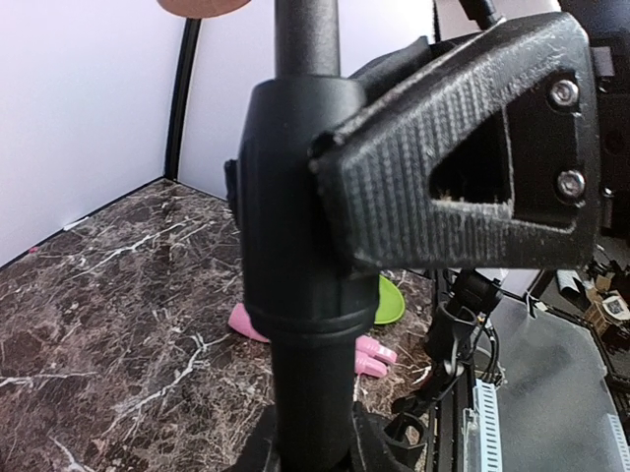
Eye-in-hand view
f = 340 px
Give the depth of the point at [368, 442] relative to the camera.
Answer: 0.067 metres
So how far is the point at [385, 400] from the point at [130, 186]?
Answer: 0.717 metres
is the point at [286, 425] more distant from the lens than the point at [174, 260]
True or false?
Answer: false
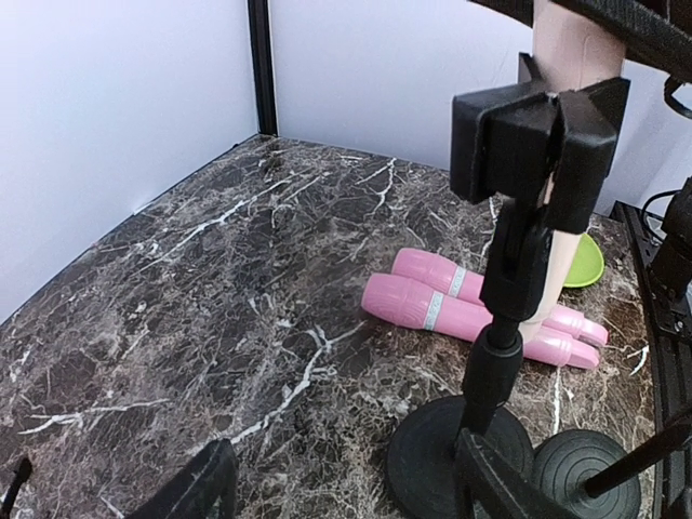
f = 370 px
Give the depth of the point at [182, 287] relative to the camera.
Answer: 0.389 metres
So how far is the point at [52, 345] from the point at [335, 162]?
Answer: 0.498 metres
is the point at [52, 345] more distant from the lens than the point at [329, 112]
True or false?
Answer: false
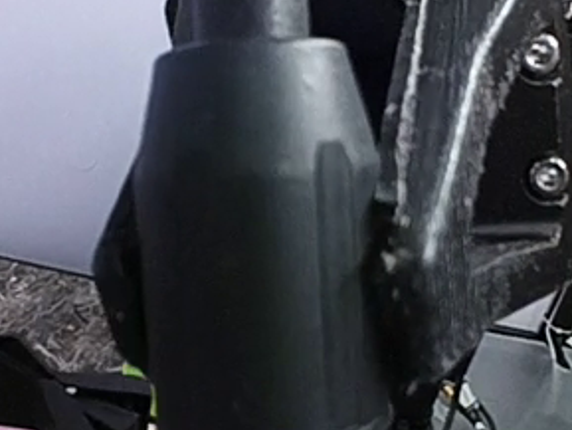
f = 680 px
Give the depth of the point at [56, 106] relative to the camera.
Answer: 0.740 metres
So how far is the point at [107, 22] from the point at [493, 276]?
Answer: 0.696 metres
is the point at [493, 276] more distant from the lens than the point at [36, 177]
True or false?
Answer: false
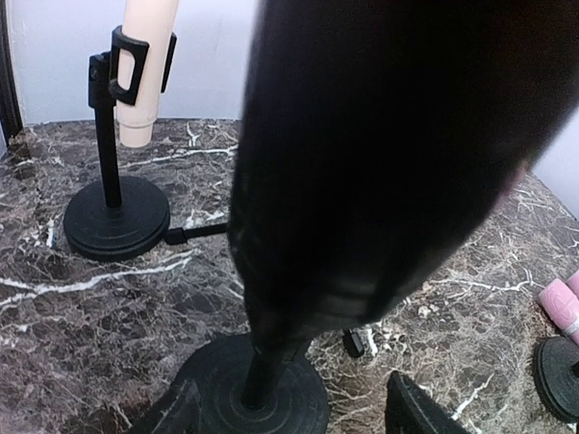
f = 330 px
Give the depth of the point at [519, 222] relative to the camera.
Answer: 0.481 metres
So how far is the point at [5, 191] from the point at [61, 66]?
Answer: 0.227 metres
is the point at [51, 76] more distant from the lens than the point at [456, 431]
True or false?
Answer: true
